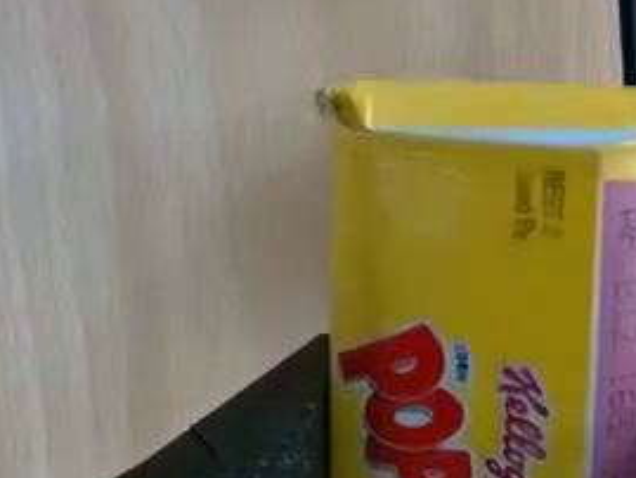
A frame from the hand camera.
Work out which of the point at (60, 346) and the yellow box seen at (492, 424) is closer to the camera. yellow box seen at (492, 424)
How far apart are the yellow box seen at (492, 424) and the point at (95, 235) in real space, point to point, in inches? 5.7
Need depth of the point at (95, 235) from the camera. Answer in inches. 8.0
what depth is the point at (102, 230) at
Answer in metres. 0.204
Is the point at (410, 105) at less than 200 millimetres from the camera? yes
